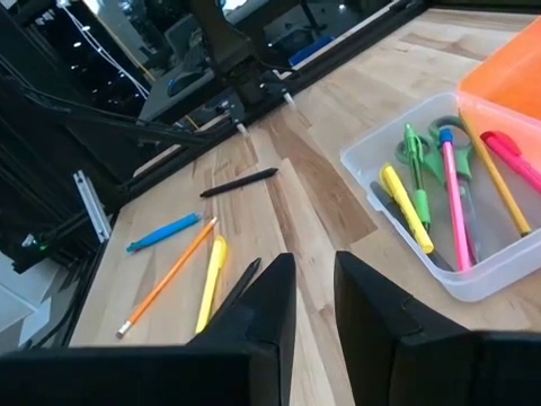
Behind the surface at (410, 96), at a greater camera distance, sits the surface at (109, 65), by 295cm.
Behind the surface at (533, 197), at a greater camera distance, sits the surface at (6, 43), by 227cm.
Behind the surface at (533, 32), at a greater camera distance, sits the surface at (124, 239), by 27cm.
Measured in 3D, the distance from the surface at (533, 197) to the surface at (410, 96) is 25cm.
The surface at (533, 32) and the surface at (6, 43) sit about 316cm from each other.
